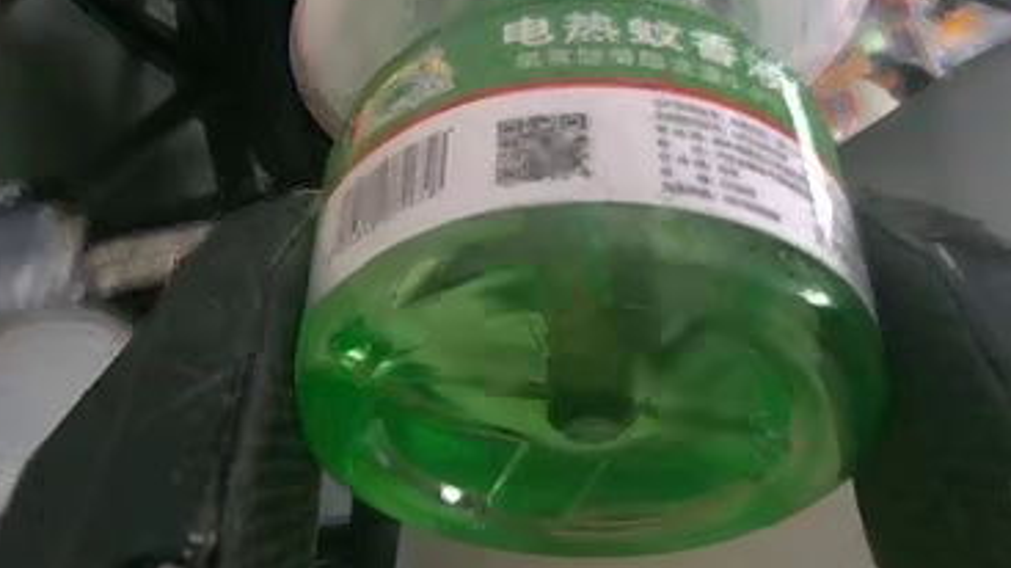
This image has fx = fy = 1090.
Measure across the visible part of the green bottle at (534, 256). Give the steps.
Real size ≈ 3.8 cm
Opposite edges: (315, 256), (860, 256)
Apparent size = 860 - 315 = 545 px
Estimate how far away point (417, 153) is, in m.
0.075
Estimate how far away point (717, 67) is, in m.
0.077
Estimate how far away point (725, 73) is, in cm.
7.7
